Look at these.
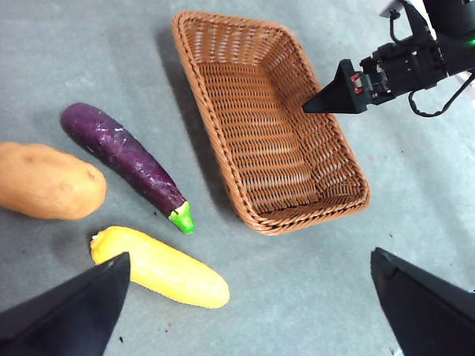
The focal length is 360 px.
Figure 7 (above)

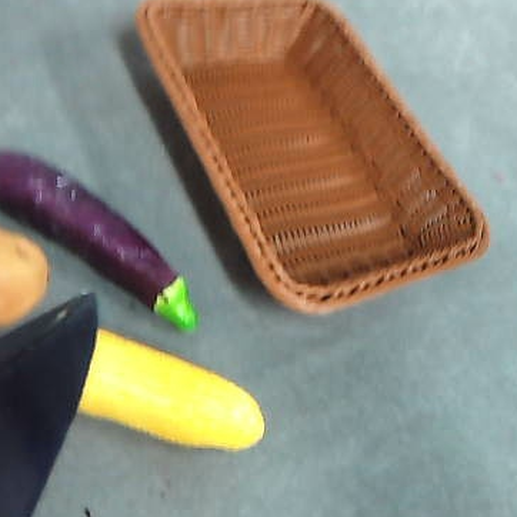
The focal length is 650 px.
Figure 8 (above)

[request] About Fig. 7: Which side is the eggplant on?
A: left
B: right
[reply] A
